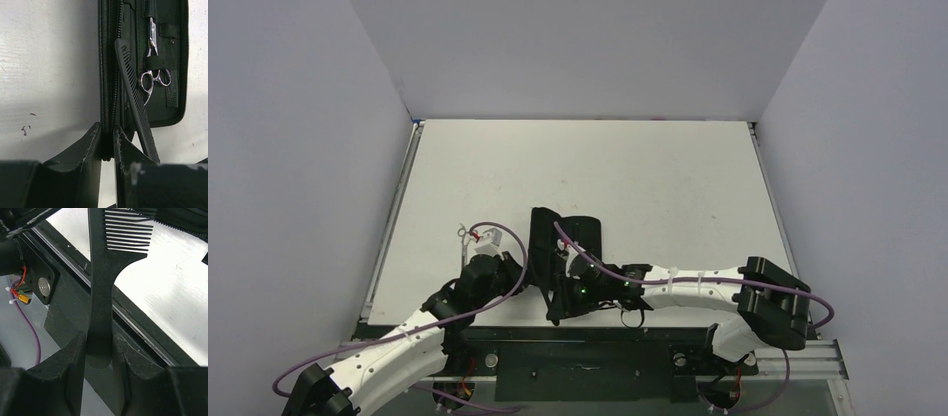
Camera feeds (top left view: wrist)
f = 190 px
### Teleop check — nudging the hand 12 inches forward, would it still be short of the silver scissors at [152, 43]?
No.

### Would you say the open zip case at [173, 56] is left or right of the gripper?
I'd say right.

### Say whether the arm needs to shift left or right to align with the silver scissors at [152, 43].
That's right.

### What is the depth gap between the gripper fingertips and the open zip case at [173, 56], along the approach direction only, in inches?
Looks like 5.6 inches.

